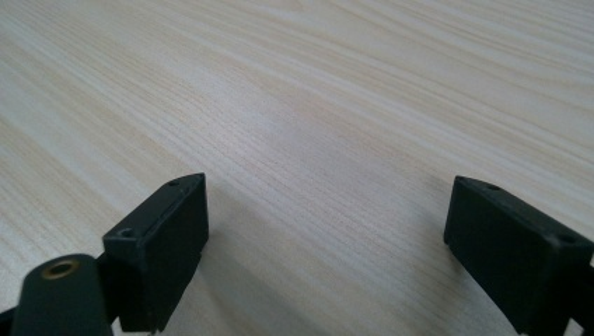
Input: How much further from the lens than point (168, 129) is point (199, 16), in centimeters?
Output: 3.5
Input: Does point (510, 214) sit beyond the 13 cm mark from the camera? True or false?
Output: False
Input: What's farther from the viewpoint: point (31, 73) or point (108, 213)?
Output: point (31, 73)
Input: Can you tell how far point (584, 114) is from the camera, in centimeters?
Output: 12.8
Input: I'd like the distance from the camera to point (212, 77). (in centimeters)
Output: 13.9
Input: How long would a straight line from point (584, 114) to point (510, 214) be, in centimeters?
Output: 10.1
